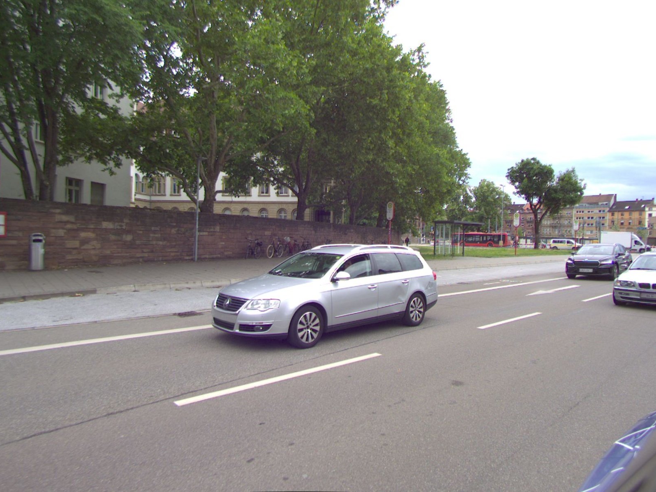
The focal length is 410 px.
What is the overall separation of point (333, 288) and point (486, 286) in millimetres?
10580

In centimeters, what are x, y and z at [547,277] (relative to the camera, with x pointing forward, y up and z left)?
(1936, -138, -1000)

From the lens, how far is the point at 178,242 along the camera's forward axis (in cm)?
1764

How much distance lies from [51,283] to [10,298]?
184cm

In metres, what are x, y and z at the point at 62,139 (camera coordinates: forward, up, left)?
(15.64, 4.12, 10.65)

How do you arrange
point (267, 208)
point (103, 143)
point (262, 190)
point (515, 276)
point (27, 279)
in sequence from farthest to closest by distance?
1. point (262, 190)
2. point (267, 208)
3. point (515, 276)
4. point (103, 143)
5. point (27, 279)

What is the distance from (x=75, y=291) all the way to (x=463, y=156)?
1474 inches

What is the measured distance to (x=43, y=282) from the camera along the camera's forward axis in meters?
10.6

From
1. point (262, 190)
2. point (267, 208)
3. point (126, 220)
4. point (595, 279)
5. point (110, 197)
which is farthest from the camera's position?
point (262, 190)

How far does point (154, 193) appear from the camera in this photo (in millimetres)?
62377

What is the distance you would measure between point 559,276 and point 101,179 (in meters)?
26.6

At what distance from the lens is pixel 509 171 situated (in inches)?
2019

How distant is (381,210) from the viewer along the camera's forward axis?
45880 mm

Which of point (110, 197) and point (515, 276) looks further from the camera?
point (110, 197)

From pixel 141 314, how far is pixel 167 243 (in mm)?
9549

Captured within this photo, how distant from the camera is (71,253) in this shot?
45.9ft

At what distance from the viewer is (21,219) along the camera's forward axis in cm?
1267

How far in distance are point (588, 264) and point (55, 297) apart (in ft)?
67.1

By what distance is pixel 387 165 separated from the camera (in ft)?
82.4

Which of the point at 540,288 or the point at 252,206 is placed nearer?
the point at 540,288

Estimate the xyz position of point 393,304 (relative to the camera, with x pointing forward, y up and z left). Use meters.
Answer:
(7.26, -0.98, -1.14)

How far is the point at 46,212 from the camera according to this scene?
43.4 feet

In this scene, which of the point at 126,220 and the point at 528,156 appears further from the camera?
the point at 528,156
